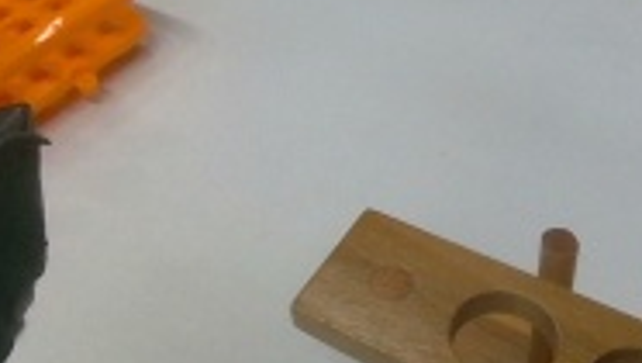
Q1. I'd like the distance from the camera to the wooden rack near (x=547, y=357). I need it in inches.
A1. 6.7

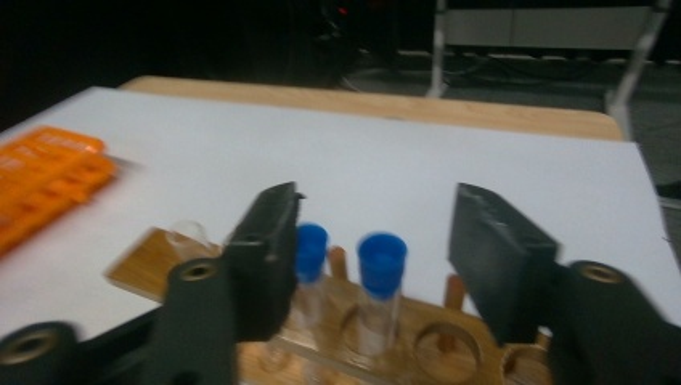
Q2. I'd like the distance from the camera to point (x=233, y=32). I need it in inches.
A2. 59.6

